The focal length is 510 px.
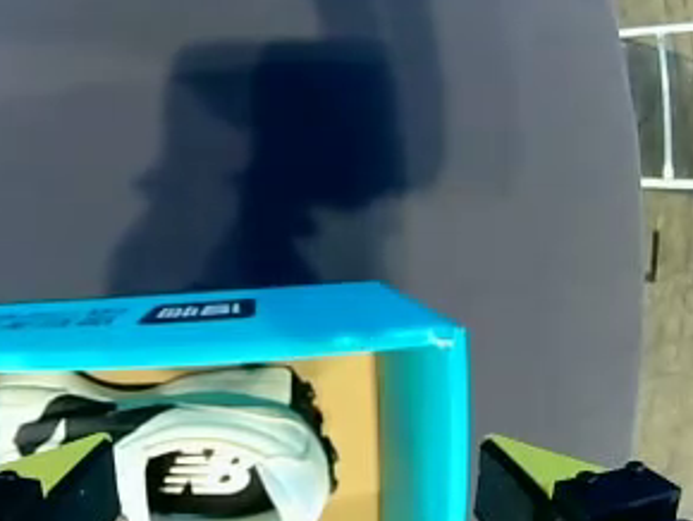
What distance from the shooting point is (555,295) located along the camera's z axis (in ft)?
1.18

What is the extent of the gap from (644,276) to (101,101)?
437 mm

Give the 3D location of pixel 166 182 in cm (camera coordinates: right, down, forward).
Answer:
(-11.5, -5.0, 30.6)

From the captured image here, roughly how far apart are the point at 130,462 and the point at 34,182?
19.7 centimetres

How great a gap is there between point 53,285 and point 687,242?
1.62 metres

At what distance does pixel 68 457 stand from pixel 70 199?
25.5cm

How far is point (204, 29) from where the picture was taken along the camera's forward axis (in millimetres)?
302

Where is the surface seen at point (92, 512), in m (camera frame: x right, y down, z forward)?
(-0.053, 0.054, 0.088)

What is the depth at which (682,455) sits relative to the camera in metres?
1.39

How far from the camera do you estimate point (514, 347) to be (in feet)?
1.17

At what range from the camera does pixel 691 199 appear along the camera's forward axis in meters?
1.31

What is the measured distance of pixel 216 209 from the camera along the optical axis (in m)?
0.31

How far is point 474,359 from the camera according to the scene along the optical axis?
351 millimetres

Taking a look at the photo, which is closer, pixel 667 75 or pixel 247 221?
pixel 247 221

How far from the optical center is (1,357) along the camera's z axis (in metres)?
0.17

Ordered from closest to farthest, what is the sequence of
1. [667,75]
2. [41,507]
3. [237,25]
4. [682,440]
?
1. [41,507]
2. [237,25]
3. [667,75]
4. [682,440]

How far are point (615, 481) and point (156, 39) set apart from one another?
33.8 cm

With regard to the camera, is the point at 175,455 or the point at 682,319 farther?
the point at 682,319

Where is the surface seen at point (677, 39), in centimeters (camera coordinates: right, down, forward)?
(108.8, -69.7, 126.4)

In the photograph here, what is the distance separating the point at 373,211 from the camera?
331 mm

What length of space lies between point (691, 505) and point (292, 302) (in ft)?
6.69

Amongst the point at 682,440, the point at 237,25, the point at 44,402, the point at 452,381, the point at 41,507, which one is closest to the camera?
the point at 41,507

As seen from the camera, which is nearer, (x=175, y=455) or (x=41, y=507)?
(x=41, y=507)
